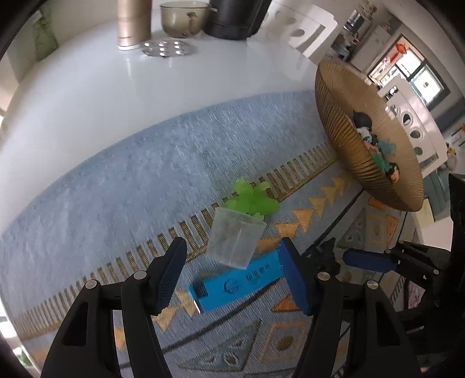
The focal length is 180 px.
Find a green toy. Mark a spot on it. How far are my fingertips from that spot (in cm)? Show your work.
Where the fingertips would meet: pixel (230, 240), depth ≈ 13.1 cm
Green toy: pixel (252, 201), depth ≈ 13.9 cm
Ahead = object depth - fingertip depth = 13.9 - 13.1 = 0.8 cm
Right of the fingertips ≈ 1.7 cm
Down from the fingertips ≈ -2.9 cm
Straight-line distance = √(ahead² + right² + down²) = √(0.8² + 1.7² + (-2.9)²) = 3.5 cm
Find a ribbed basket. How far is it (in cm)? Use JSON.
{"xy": [341, 92], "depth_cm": 24.1}
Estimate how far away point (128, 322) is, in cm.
4.3
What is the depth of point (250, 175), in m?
0.17
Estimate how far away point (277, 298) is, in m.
0.13
